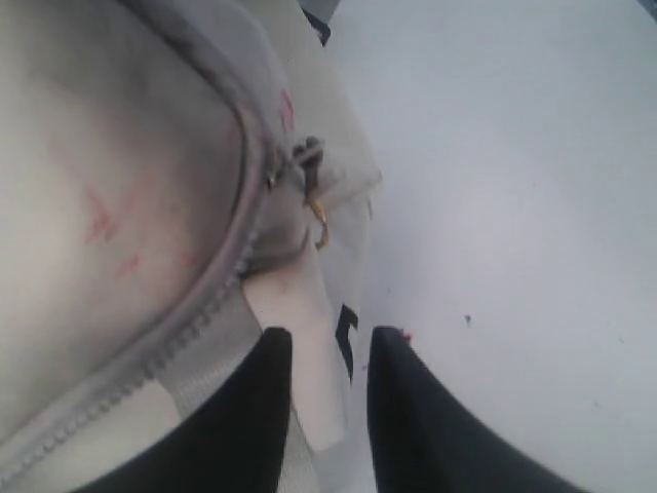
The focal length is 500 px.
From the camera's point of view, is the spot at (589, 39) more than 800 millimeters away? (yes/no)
no

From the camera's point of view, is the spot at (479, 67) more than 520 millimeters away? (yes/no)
no

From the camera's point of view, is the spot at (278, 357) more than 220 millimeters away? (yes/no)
no

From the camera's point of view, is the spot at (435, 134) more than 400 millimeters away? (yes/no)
no

